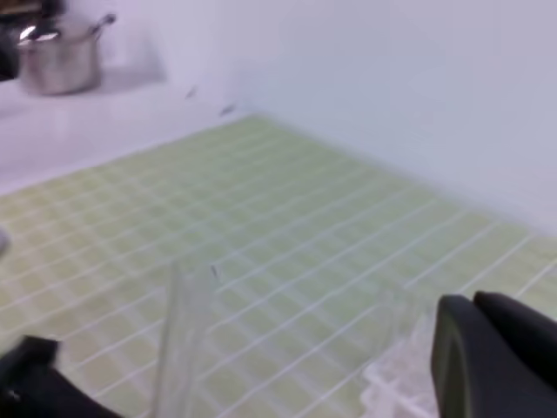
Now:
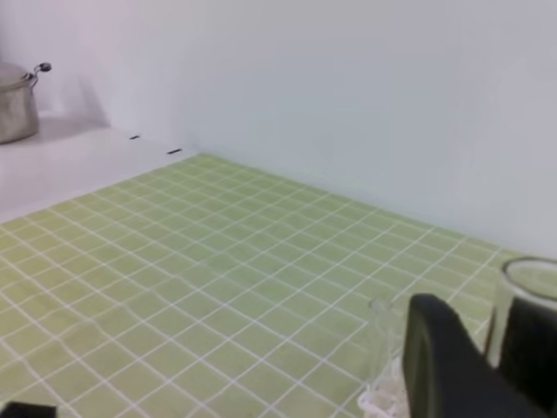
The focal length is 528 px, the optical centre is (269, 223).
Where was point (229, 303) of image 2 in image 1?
[261, 268]
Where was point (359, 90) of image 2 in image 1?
[410, 62]
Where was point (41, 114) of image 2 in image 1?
[105, 65]
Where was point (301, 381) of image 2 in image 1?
[319, 347]
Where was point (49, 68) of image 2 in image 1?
[114, 19]
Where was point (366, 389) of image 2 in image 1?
[374, 361]
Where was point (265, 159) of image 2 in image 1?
[313, 125]
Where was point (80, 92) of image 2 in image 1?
[142, 46]
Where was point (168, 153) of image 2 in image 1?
[219, 113]
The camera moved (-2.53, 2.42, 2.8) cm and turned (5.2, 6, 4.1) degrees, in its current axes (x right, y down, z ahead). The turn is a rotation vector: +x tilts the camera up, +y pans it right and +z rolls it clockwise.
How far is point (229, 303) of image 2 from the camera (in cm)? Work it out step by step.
Same point in image 1: (261, 268)
Lens distortion: small
Corrected for the turn = (261, 268) rotated by (-5.2, -6, -4.1) degrees = (210, 320)
Disparity in x = 210 - 229 = -19 px
Pixels from centre = 210 - 269 = -59 px
Depth = (focal length * move right - pixels from centre * move ahead) / disparity = (528 * (-2.53) - (-59) * 2.8) / (-19) = (-1335.84 - (-165.2)) / (-19) = -1170.64 / (-19) = 61.6 cm
